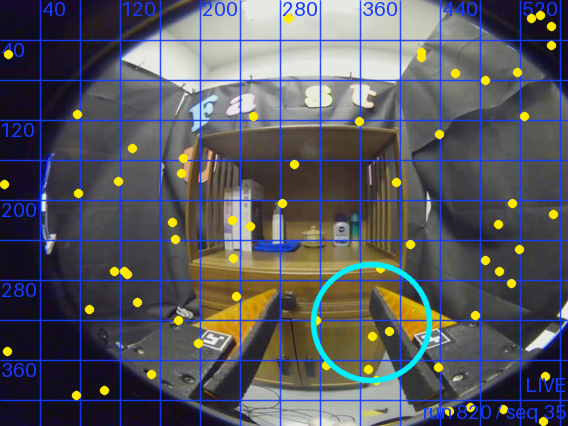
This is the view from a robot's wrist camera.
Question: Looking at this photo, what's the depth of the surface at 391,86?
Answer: Along the camera's viewing axis, the surface at 391,86 is 77.8 centimetres out.

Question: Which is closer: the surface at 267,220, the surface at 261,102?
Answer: Weighing the surface at 267,220 against the surface at 261,102 for camera distance, the nearer is the surface at 267,220.

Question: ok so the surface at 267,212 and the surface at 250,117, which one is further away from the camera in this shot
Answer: Of the surface at 267,212 and the surface at 250,117, the one with the larger depth is the surface at 250,117.

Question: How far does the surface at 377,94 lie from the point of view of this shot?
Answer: From where the picture was taken, the surface at 377,94 is about 79.4 centimetres away.

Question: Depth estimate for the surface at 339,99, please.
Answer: Looking through the camera, the surface at 339,99 is about 83.3 centimetres away.

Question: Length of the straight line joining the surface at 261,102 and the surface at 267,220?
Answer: The straight-line distance between the surface at 261,102 and the surface at 267,220 is 76.1 centimetres.

